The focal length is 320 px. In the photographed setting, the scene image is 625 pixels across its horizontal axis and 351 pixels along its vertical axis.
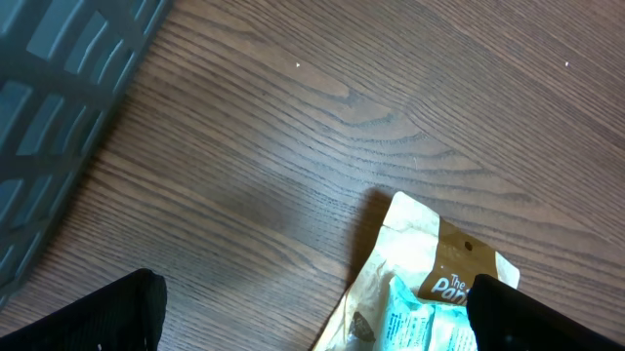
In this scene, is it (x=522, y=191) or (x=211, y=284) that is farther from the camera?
(x=522, y=191)

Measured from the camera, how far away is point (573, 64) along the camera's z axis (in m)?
0.28

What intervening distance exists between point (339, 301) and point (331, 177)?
0.319ft

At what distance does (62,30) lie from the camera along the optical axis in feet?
0.35

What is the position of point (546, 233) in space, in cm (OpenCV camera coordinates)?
(20.8, 5.1, 28.0)

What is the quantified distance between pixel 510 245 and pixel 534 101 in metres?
0.13

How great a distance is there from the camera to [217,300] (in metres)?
0.23

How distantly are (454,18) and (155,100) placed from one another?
0.24m

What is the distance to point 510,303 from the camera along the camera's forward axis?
0.08 meters

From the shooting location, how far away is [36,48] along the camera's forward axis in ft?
0.33

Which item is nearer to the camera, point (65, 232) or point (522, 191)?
point (65, 232)

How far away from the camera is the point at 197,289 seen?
0.749 ft

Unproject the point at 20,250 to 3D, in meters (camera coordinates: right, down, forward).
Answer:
(-0.146, 0.037, 0.157)

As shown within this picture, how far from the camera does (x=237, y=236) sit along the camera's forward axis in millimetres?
232

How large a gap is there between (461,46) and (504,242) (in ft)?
0.56

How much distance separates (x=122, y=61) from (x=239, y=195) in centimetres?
11.0

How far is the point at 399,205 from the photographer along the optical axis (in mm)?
221

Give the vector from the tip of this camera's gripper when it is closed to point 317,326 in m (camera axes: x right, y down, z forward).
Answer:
(0.004, 0.083, 0.150)

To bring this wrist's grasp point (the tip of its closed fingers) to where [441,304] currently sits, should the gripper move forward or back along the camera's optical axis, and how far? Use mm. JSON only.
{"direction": "forward", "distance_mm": 105}

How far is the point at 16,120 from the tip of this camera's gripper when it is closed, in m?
0.11

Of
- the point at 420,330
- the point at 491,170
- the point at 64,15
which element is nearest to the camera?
the point at 64,15

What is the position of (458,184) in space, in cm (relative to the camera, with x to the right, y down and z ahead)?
(12.1, 0.7, 26.3)

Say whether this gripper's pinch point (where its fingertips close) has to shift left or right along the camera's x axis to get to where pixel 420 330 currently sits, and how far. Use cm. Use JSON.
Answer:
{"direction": "right", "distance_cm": 6.8}

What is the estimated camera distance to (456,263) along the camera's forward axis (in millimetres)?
224

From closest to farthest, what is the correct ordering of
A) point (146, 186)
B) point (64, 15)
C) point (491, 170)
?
point (64, 15) → point (146, 186) → point (491, 170)

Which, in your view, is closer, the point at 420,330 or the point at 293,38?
the point at 420,330

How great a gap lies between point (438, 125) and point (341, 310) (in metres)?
0.17
